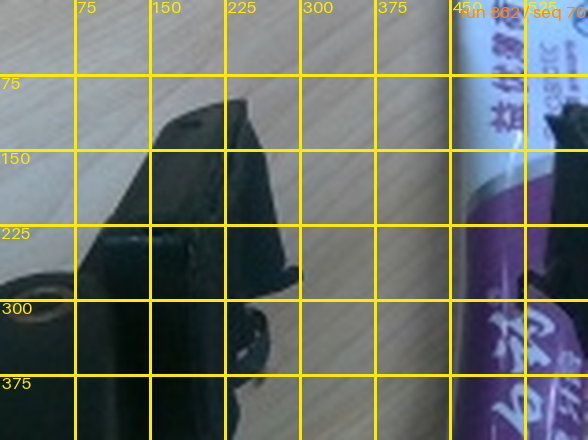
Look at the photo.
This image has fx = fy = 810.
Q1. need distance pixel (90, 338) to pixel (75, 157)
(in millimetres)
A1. 133

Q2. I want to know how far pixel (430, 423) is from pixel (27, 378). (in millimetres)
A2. 130

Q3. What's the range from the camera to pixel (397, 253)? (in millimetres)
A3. 188

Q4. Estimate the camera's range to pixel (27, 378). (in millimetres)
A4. 66

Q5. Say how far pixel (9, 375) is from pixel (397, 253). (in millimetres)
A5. 131

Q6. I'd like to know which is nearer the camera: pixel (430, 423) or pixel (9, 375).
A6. pixel (9, 375)

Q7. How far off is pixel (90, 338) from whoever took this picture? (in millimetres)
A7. 70

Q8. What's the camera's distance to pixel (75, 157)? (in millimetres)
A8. 196

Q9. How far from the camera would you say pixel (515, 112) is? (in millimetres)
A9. 172

